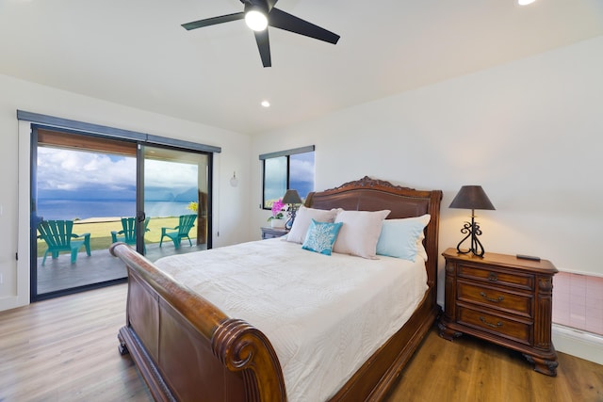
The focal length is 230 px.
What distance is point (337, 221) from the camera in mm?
2570

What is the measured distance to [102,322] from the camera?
95.1 inches

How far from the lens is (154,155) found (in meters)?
3.87

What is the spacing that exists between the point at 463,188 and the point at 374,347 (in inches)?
67.0

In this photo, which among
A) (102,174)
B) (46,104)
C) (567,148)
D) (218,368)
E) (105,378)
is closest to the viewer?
(218,368)

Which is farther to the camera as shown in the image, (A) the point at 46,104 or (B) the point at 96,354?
(A) the point at 46,104

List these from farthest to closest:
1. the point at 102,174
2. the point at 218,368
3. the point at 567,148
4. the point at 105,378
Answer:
the point at 102,174 → the point at 567,148 → the point at 105,378 → the point at 218,368

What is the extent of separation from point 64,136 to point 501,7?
4824mm

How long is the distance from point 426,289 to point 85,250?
15.1 feet

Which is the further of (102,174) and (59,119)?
(102,174)

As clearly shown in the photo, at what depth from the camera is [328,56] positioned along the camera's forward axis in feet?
7.28

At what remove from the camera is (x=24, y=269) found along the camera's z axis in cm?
277

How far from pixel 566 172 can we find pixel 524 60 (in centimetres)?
111

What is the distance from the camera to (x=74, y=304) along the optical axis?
2803 millimetres

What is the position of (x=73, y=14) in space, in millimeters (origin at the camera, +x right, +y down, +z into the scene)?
(-1713, -1404, 1754)

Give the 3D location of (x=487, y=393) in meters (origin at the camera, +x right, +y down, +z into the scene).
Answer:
(1.26, 1.30, 1.58)

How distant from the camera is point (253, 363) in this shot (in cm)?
74

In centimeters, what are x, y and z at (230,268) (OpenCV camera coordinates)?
(-53, 51, 175)

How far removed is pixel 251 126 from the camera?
4.43m

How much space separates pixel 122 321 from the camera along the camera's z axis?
8.03 feet

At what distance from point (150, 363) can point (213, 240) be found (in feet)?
10.1

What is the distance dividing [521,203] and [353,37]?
2.18m

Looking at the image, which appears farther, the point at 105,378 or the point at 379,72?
the point at 379,72
